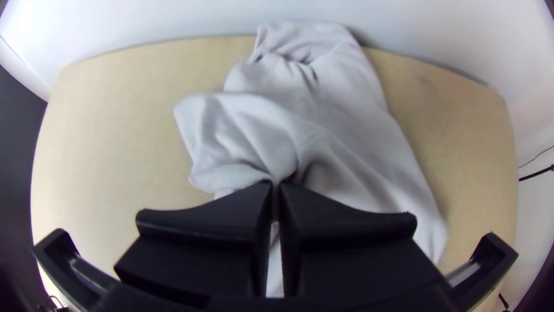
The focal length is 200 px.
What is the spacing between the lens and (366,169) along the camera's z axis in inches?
6.54

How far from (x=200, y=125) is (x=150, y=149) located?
92 millimetres

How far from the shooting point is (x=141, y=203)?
187 millimetres

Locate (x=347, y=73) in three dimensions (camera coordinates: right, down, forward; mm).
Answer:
(80, -66, 206)

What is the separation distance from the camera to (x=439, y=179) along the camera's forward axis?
0.179 meters

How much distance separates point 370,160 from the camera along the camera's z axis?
17.2 centimetres

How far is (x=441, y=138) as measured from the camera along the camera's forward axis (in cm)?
19.6

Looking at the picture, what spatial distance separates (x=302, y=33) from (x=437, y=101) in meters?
0.217

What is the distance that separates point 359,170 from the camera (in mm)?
166

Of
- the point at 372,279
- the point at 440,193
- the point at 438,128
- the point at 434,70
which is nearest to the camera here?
the point at 372,279

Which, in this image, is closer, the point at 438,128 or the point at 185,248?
the point at 185,248

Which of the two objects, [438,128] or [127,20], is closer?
[438,128]

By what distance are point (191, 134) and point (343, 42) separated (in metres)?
0.208

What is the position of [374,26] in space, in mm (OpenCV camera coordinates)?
(150, -161, 244)

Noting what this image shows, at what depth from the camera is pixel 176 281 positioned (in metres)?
0.026

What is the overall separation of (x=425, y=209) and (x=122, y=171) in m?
0.364

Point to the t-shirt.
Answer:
(346, 133)

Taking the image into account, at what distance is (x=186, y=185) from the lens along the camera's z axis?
0.194 metres
